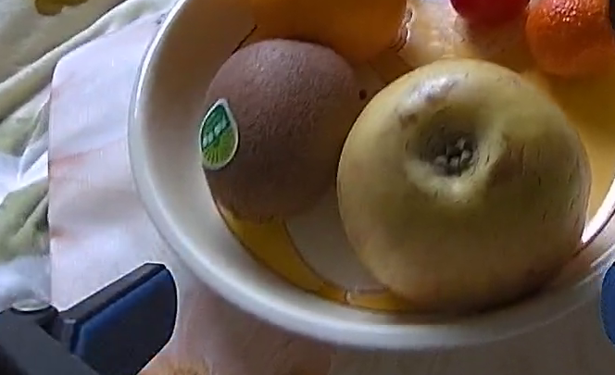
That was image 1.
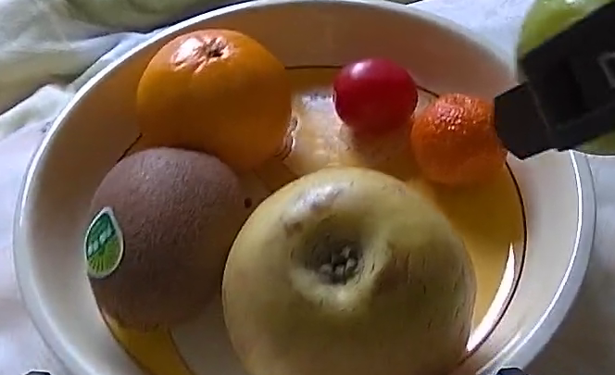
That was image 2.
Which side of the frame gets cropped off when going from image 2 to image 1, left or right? Right.
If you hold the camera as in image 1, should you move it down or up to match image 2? Up.
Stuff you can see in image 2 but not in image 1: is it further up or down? Up.
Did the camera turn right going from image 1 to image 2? Yes.
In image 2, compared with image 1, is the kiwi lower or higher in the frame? Lower.
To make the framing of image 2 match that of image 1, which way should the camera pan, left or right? Left.
